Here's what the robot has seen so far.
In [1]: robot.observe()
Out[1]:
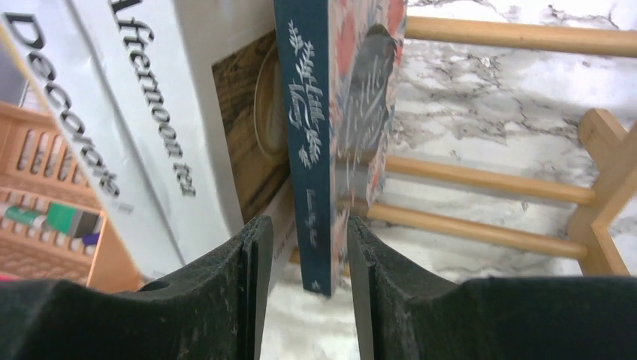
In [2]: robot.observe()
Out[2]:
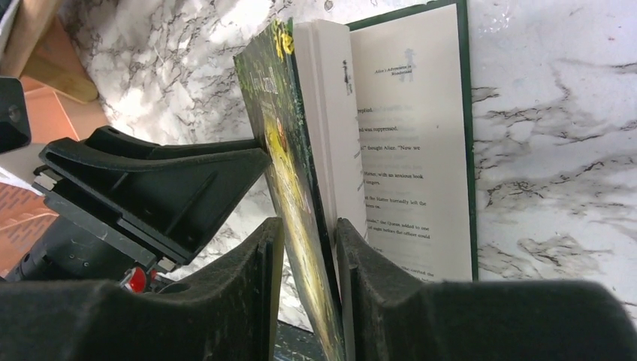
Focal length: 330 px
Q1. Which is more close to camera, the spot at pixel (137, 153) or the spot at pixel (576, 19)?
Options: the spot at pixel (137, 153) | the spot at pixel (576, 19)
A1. the spot at pixel (576, 19)

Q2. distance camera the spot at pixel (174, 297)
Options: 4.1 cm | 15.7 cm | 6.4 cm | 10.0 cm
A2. 6.4 cm

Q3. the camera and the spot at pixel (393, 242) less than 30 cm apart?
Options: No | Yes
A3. Yes

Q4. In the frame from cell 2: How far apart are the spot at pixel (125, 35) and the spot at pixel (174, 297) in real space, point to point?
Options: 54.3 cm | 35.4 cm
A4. 35.4 cm

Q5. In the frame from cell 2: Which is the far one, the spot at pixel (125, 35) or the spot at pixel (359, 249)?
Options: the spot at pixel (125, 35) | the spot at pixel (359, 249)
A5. the spot at pixel (125, 35)

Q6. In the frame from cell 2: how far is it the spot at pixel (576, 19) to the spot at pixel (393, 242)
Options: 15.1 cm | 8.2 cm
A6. 15.1 cm

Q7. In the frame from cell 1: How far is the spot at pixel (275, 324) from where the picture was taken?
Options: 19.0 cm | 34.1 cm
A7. 34.1 cm

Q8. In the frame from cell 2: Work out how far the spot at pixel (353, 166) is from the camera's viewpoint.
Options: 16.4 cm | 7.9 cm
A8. 16.4 cm

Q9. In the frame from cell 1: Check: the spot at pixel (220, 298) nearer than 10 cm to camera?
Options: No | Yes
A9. Yes

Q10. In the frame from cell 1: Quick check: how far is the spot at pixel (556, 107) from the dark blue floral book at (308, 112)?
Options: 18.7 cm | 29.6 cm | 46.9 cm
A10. 29.6 cm

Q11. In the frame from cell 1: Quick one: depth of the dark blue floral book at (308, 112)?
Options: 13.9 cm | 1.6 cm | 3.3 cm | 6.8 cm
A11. 13.9 cm

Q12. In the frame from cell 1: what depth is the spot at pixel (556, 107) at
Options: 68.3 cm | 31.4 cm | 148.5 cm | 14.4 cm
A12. 31.4 cm

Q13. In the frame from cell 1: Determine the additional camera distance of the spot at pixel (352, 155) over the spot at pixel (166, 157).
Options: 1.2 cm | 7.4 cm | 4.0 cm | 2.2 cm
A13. 4.0 cm

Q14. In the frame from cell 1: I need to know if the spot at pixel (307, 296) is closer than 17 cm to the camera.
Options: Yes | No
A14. No

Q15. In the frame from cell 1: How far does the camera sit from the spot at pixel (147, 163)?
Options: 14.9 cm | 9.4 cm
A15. 14.9 cm

